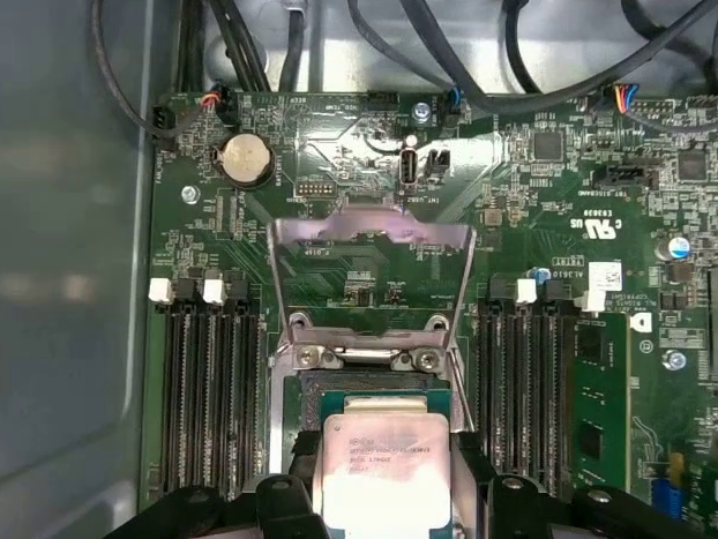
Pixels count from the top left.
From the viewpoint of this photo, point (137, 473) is 7.2in away.
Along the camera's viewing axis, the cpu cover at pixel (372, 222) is 7.3in out.
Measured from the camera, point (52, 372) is 5.3in away.
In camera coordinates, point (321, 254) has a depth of 7.3in.
